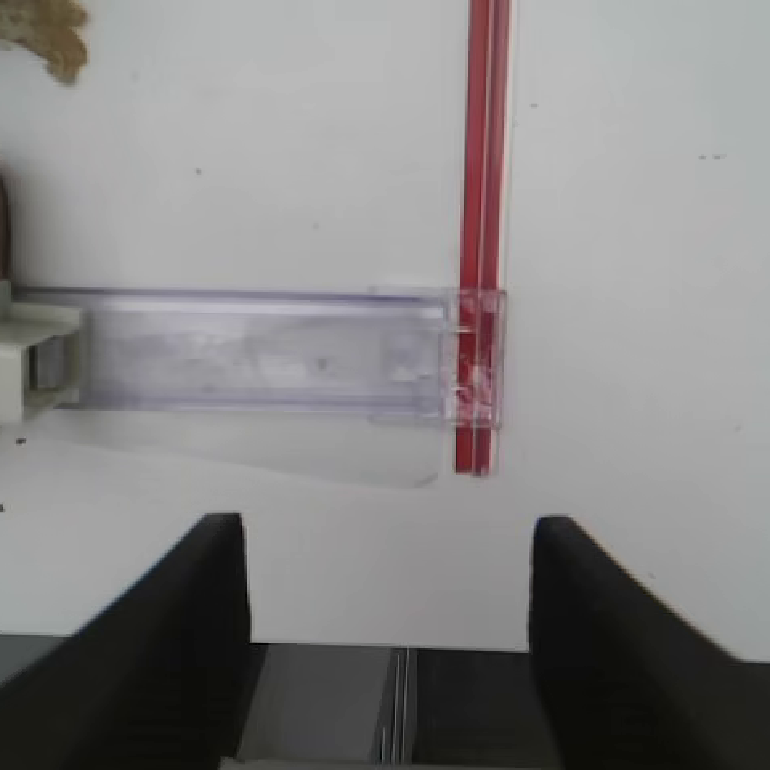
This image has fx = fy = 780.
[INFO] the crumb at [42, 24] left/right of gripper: Left
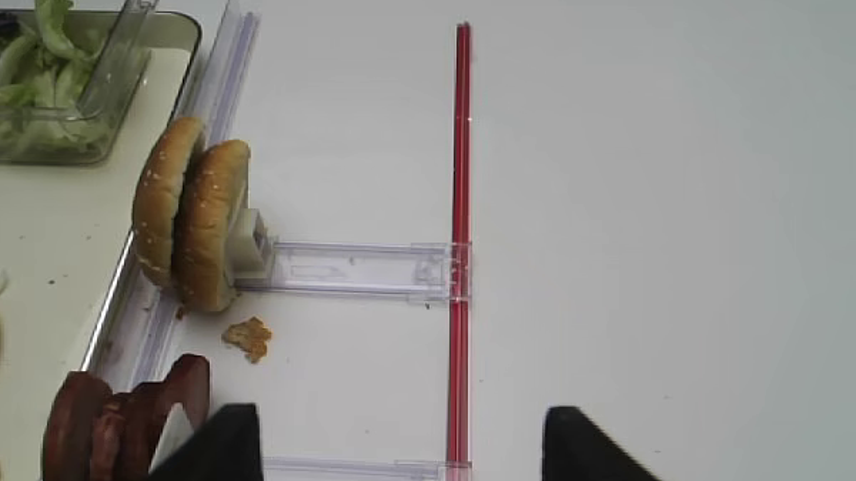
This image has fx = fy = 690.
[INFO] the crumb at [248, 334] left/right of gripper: Left
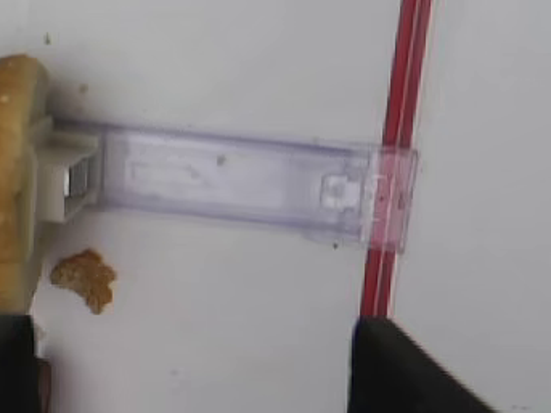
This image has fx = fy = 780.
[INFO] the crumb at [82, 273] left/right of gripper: Left
